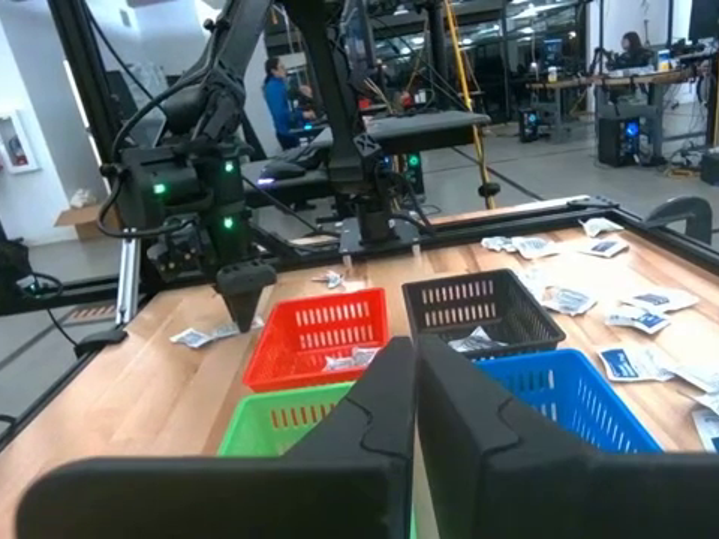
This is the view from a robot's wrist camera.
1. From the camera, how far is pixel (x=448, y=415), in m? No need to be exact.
About 0.07 meters
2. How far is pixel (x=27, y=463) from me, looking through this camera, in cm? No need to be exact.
About 42 centimeters
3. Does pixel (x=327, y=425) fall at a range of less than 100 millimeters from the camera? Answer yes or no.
Yes
